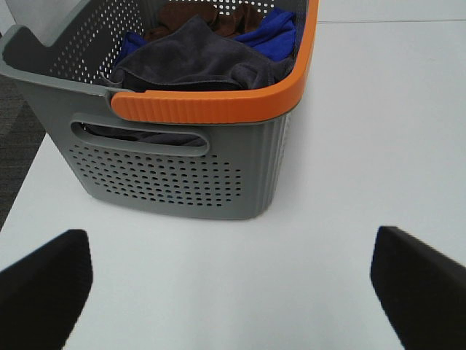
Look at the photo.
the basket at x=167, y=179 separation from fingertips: 24 cm
